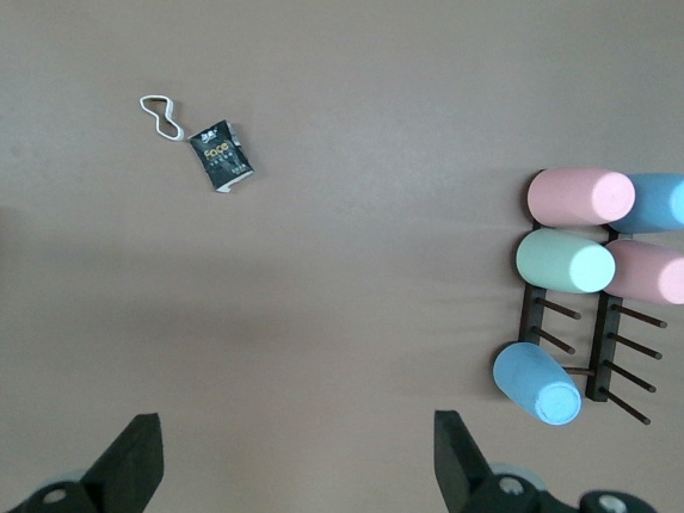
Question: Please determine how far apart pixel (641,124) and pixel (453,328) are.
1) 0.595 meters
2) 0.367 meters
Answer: 2) 0.367 meters

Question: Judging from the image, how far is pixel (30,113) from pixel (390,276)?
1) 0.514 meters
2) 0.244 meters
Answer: 1) 0.514 meters

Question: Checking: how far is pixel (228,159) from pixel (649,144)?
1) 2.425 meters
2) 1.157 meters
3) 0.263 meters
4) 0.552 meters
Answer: 4) 0.552 meters

